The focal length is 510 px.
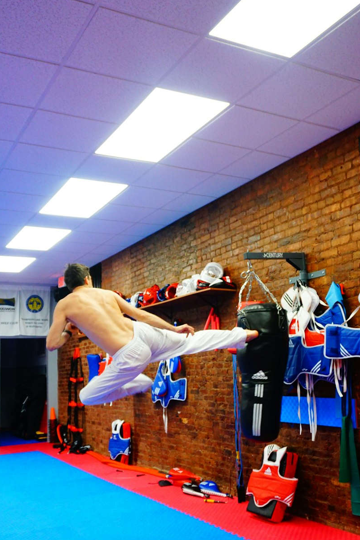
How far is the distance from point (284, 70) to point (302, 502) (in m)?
3.56

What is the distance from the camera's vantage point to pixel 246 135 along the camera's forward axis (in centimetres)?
441

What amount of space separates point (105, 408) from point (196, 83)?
21.0 ft

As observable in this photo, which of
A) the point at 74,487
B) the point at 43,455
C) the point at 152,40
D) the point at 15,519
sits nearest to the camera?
the point at 152,40

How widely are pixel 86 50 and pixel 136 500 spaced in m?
4.28

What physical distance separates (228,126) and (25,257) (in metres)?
5.07

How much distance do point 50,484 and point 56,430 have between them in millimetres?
4058

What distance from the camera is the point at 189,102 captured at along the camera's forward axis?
3.92m

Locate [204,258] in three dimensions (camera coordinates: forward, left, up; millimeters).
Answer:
(6197, -294, 142)

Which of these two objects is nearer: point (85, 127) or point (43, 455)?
point (85, 127)

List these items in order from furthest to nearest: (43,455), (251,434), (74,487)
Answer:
1. (43,455)
2. (74,487)
3. (251,434)

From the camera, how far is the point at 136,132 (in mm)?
4337

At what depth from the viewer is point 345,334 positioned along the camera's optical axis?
3951 millimetres

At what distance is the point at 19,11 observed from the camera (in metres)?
2.81

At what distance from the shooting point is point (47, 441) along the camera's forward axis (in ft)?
35.4

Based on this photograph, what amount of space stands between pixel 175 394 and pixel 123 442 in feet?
5.24

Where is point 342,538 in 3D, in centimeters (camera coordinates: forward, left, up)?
(386, -127, -209)

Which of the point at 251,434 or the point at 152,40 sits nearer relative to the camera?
the point at 152,40

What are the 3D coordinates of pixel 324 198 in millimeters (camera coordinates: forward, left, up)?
(4538, -1273, 626)

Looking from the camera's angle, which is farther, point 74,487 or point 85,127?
point 74,487

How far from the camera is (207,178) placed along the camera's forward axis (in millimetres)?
5327

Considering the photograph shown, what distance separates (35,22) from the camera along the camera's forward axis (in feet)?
9.50

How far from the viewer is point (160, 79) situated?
3.54 meters
